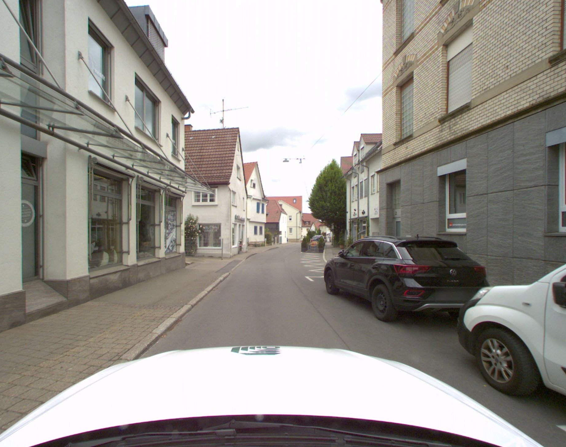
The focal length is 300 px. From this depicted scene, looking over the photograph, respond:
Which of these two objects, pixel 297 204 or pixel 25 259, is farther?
pixel 297 204

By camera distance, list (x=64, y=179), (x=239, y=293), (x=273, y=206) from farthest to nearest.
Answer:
(x=273, y=206)
(x=239, y=293)
(x=64, y=179)

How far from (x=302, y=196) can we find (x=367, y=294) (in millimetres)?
75144

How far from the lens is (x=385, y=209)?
12.3 meters

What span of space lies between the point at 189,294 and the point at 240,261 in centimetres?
1050

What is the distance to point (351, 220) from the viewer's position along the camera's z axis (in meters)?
32.0

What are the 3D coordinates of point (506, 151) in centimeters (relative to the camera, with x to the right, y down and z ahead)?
(481, -153, 714)

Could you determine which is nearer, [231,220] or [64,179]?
[64,179]

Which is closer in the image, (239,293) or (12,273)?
(12,273)

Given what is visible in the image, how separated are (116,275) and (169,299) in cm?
182

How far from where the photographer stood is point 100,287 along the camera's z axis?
21.6 ft

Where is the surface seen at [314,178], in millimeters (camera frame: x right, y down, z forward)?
(3638, -5486, 37670)

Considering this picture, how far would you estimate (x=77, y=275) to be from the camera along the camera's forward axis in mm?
5794

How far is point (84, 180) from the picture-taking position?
239 inches

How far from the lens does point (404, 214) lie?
1102cm

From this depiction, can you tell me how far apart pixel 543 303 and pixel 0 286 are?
661 cm

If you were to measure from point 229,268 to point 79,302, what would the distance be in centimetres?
881

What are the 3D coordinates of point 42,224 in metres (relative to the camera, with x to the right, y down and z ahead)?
(-4.79, 0.02, 5.46)

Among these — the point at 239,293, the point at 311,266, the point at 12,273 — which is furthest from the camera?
the point at 311,266

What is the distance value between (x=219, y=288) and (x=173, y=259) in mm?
3955

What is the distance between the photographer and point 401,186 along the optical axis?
37.0 ft

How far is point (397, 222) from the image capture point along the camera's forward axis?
1223cm

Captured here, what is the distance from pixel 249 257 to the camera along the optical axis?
2106 cm
